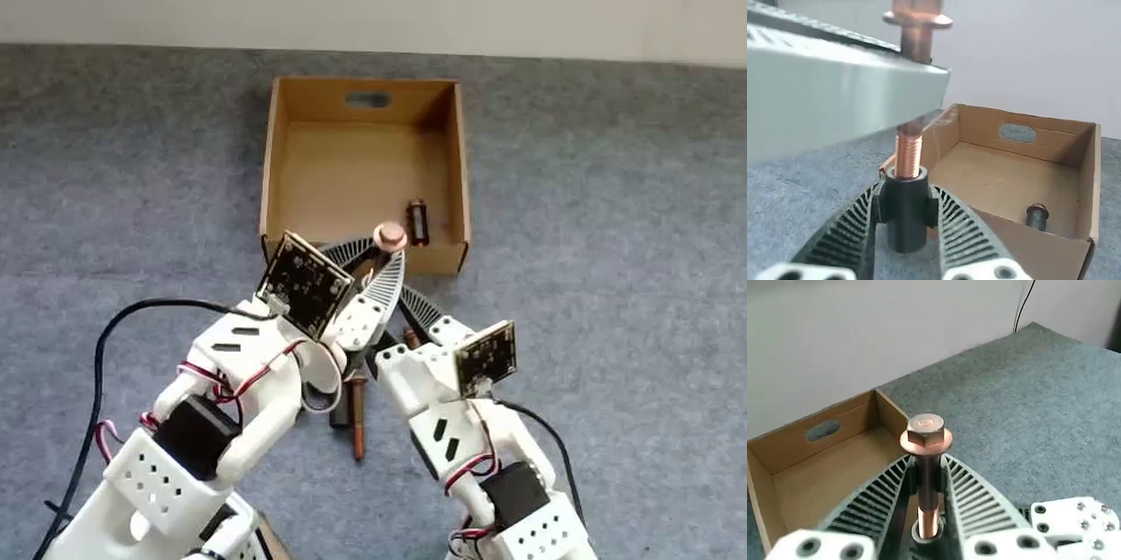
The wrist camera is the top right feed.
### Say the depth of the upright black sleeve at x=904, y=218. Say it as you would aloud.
Eleven centimetres

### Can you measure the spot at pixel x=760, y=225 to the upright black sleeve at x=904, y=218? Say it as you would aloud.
Twenty-six centimetres

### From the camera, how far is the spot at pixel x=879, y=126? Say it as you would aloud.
Eight centimetres

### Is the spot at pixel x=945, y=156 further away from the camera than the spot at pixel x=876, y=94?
Yes

